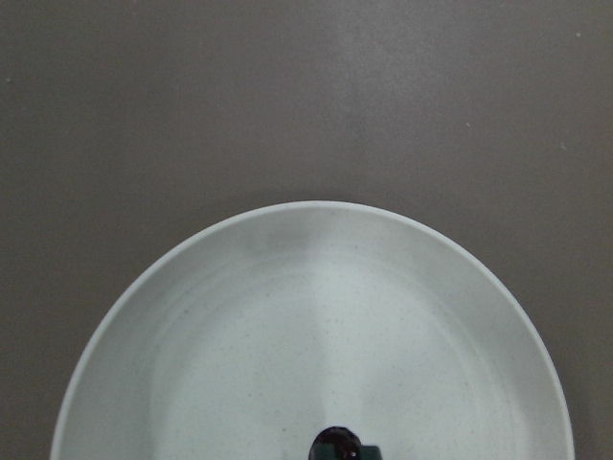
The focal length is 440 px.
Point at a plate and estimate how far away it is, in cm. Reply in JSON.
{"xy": [297, 320], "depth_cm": 19.5}
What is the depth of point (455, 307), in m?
0.194
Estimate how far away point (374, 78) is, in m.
0.226
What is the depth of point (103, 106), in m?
0.208
